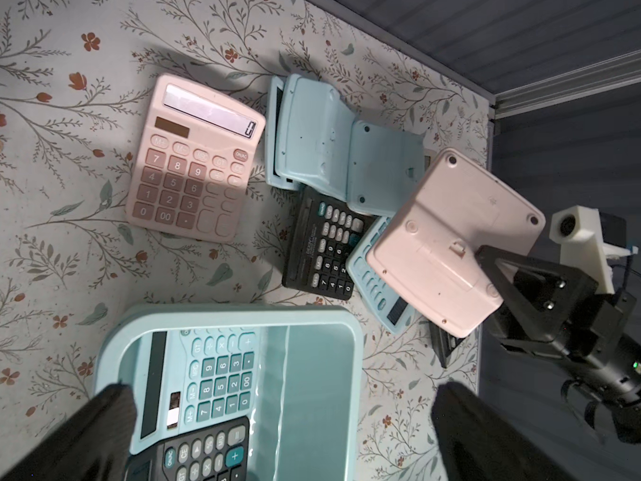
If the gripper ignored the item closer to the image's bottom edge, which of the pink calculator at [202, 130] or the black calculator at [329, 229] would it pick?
the pink calculator

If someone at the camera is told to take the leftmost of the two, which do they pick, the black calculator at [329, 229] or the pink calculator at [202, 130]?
the pink calculator

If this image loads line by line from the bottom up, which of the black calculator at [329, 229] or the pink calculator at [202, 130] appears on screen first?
the black calculator

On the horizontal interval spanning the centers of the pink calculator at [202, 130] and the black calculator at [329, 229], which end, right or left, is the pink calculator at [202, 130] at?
left

